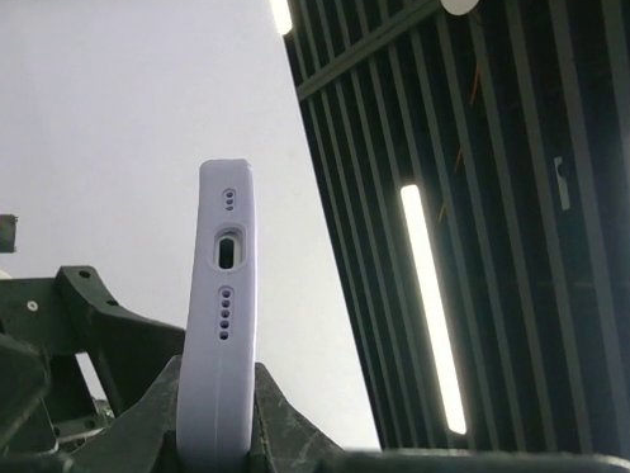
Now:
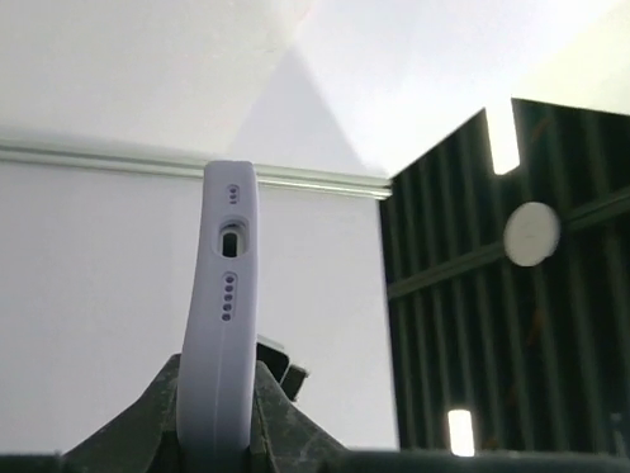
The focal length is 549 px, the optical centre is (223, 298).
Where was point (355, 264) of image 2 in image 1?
[254, 58]
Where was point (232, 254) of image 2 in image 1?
moved
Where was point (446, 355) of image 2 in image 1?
[391, 132]
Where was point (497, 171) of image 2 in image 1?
out of view
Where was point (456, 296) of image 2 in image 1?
[393, 65]
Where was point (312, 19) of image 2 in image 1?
out of view
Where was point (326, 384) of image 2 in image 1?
hidden
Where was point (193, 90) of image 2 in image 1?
out of view
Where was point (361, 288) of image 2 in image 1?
[266, 85]
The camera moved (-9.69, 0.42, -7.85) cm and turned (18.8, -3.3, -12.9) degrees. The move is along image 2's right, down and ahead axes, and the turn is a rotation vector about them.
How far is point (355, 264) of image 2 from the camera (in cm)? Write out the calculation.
Same point in image 1: (254, 58)
Lens distortion: small
With the camera's turn undone = (254, 58) rotated by (-18.8, 3.3, 12.9) degrees = (312, 265)
Shift in x = 312 - 355 = -43 px
Pixels from centre = 312 - 223 = 89 px
Depth = (focal length · move right - pixels from centre · move ahead) / shift = (549 · (-9.69) - 89 · (-7.85)) / (-43) = (-5319.81 - (-698.65)) / (-43) = -4621.16 / (-43) = 107.5 cm
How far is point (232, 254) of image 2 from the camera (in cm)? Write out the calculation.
Same point in image 1: it moved, so can't triangulate
Depth ≈ 11.6 cm
